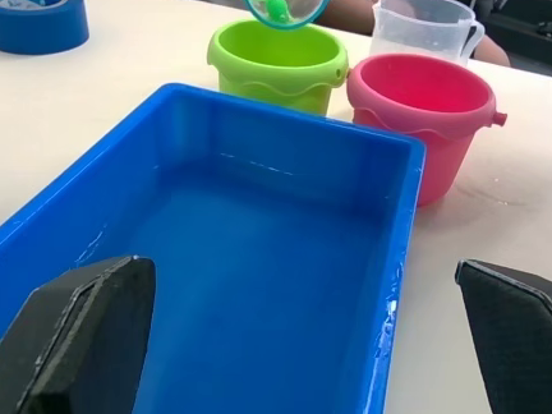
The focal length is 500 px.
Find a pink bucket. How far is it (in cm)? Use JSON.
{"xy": [428, 99], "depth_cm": 43.1}
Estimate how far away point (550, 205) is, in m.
0.430
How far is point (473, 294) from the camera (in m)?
0.095
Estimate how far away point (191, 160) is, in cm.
38.2
